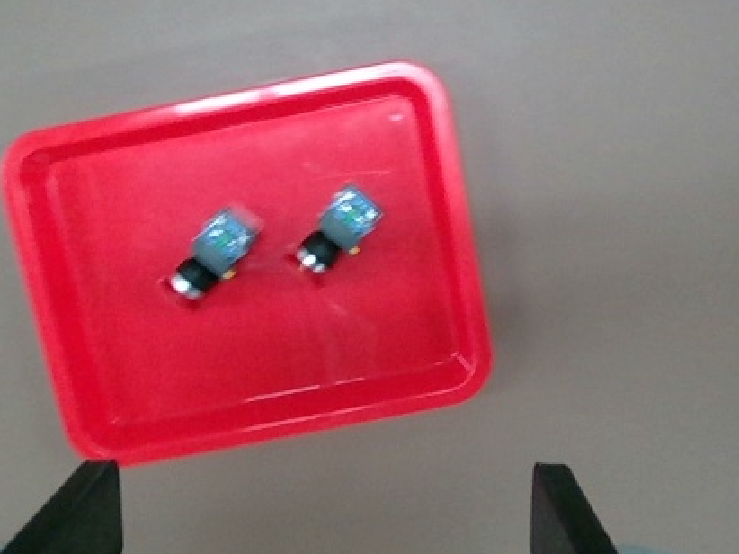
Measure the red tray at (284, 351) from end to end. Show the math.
Physical size ≈ 33.1 cm
Edge pixels: (34, 308), (470, 223)
Size in the image = √((470 − 34)² + (308 − 223)²) = 444 px
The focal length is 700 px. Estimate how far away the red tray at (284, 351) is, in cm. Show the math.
Depth = focal length × physical size / size in the image = 700 × 33.1 / 444 = 52.2 cm
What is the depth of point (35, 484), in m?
0.565
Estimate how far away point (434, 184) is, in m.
0.533
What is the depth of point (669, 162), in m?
0.546
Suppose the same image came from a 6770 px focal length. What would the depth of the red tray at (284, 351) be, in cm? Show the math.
Depth = focal length × physical size / size in the image = 6770 × 33.1 / 444 = 504.7 cm
